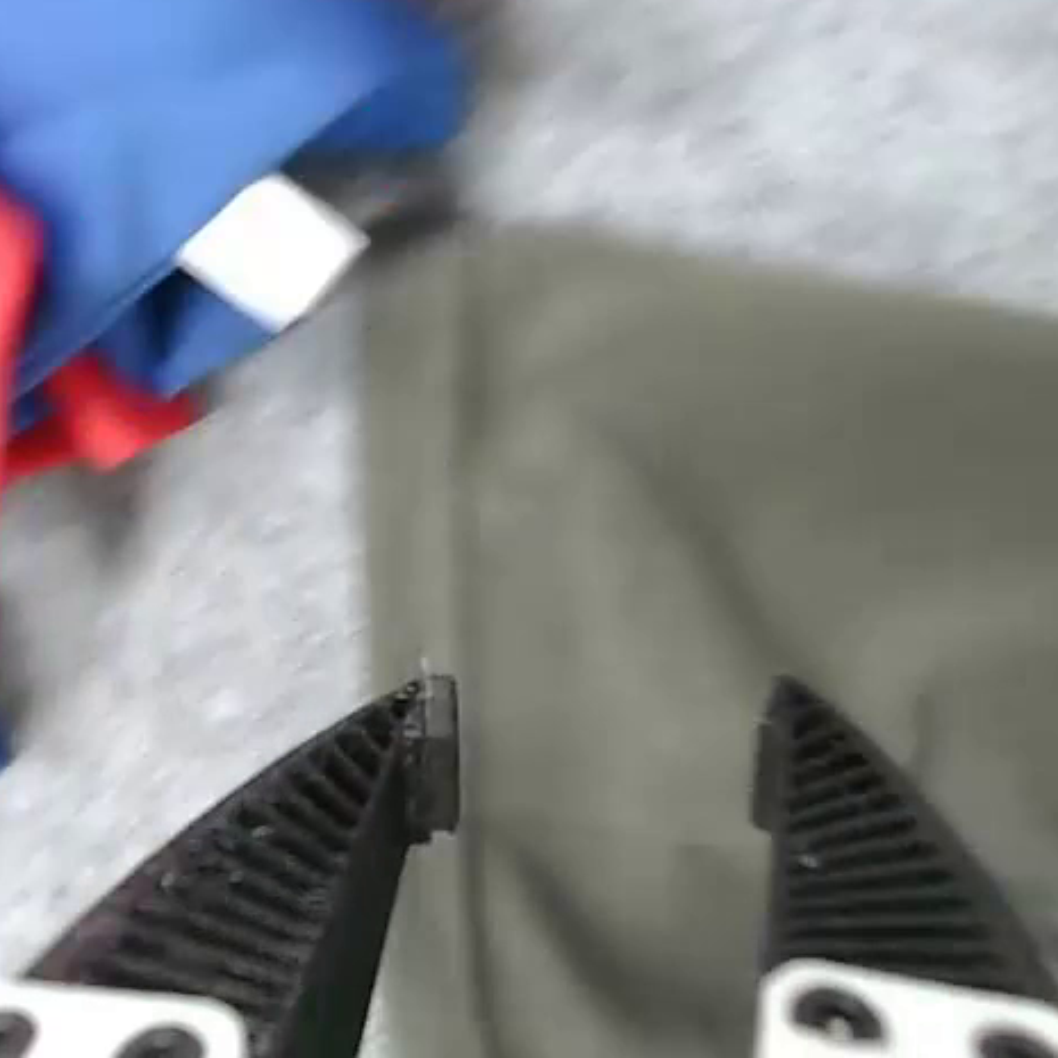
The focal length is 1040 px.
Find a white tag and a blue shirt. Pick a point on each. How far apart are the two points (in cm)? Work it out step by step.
White tag: at (269, 251), depth ≈ 12.9 cm
Blue shirt: at (196, 105), depth ≈ 12.0 cm
Offset across the image ≈ 1.6 cm
Depth offset = 12.9 − 12.0 = 0.9 cm
Total distance = √(offset across the image² + depth offset²) = √(1.6² + 0.9²) = 1.8 cm
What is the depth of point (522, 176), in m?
0.163
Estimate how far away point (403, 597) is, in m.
0.182
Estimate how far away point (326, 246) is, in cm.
13.1
